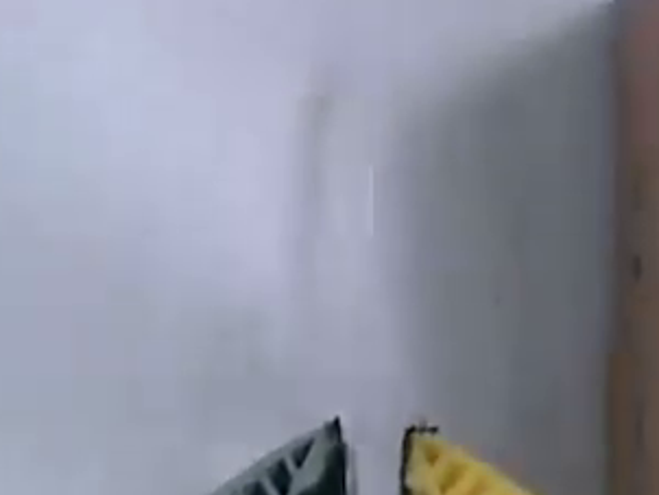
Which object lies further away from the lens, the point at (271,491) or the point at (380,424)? The point at (380,424).
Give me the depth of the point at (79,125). Approx. 14.9 cm.
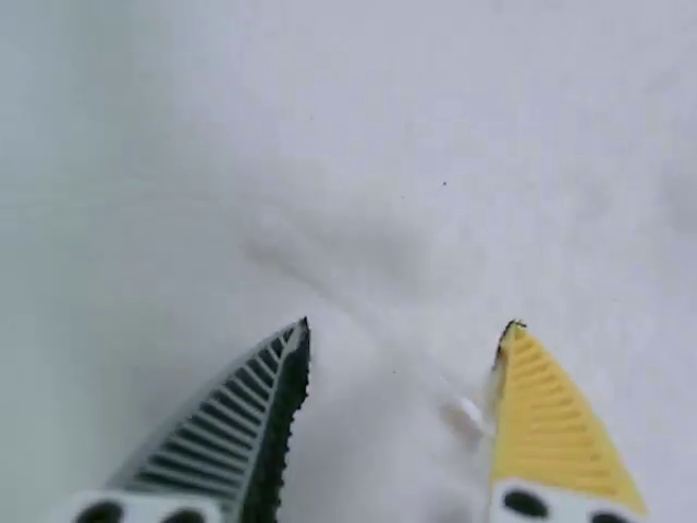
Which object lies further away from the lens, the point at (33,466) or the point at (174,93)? The point at (33,466).
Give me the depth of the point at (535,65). Approx. 13.7 cm.
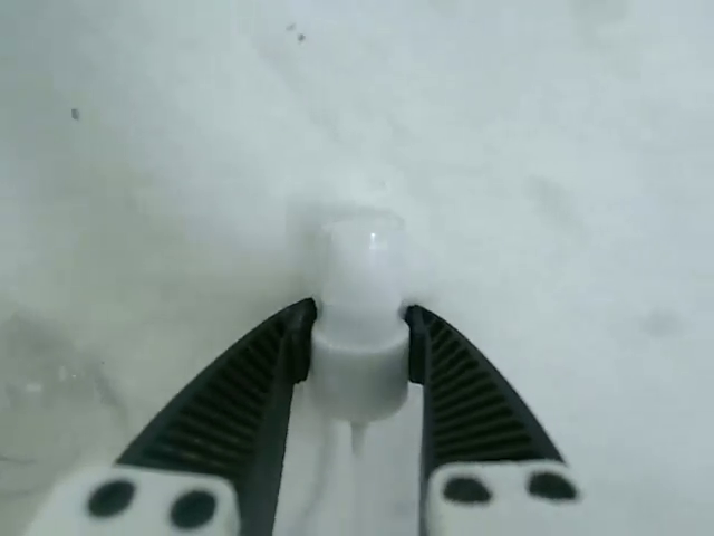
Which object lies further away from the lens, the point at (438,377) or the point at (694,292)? The point at (694,292).
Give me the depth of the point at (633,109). Approx. 11.1 cm.
